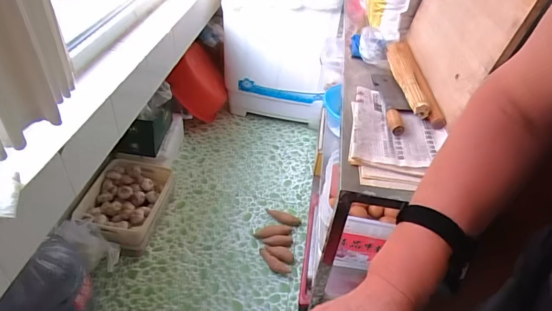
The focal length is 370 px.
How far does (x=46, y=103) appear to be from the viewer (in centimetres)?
69.6

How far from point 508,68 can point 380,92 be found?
1.674ft

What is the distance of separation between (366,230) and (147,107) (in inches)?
36.88

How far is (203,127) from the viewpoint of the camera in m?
1.878

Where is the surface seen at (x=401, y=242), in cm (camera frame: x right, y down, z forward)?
(13.1, 9.1, 38.7)

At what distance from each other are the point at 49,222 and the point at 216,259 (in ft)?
2.173

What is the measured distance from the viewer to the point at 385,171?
2.221 feet

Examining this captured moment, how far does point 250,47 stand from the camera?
174.9 centimetres

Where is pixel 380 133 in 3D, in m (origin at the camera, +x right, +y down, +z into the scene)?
(0.213, -0.045, 0.758)

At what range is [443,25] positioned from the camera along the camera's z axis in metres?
0.854

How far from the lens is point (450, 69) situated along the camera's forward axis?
791mm

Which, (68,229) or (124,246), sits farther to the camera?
(124,246)

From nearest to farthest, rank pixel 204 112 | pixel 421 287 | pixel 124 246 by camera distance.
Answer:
pixel 421 287 → pixel 124 246 → pixel 204 112

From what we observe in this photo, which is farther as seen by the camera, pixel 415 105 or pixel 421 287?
pixel 415 105

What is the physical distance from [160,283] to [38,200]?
1.964 ft

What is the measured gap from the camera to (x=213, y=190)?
1640 mm

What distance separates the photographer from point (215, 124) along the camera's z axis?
1.914 m

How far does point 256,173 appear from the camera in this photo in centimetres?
175.2

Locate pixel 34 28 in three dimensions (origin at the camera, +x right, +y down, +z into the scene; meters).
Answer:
(-0.421, -0.221, 0.645)

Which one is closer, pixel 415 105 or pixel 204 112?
pixel 415 105

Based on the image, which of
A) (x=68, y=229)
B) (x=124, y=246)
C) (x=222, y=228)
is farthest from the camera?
(x=222, y=228)

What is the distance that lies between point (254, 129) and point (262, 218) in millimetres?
554

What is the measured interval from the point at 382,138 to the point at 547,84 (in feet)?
1.424
